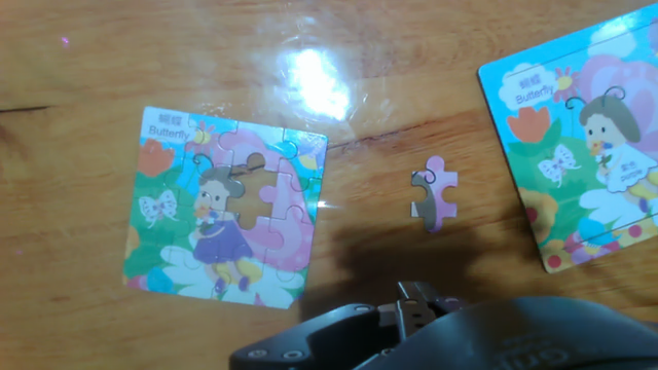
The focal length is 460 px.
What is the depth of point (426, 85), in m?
0.311
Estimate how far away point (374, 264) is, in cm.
31.7
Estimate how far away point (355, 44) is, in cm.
30.8
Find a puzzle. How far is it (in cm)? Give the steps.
Pixel: (197, 257)
Opposite edges: (134, 196), (314, 222)
Size in pixels = √((314 − 134)² + (222 − 196)²) = 182 px
Actual size ≈ 12.0 cm
Depth = focal length × actual size ÷ size in pixels = 460 × 12.0 ÷ 182 = 30.3 cm
